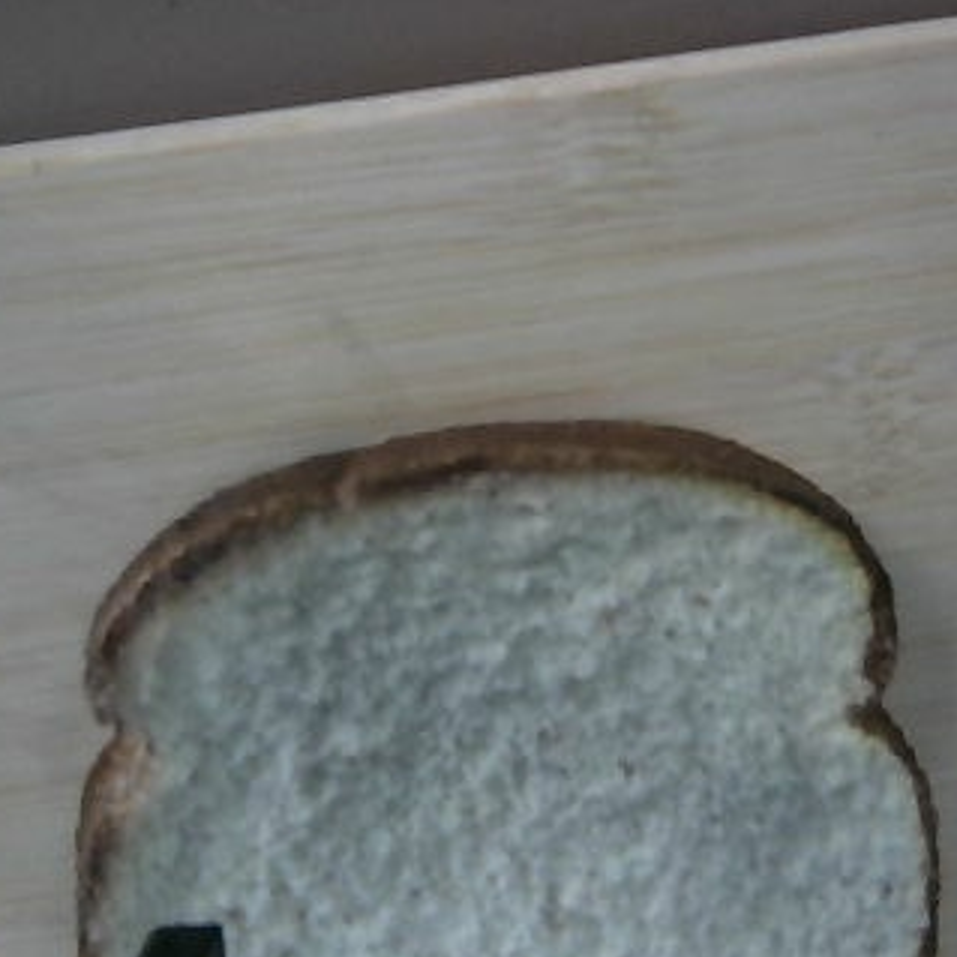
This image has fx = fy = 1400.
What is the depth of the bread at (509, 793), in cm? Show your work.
Real size: about 9.8 cm
Opposite edges: (85, 793), (925, 793)
Apparent size = 925 - 85 = 840 px
Distance = focal length * real size / apparent size = 1400 * 9.8 / 840 = 16.3 cm
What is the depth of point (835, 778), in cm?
16.3
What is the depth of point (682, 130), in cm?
15.6
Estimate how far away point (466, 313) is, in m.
0.16
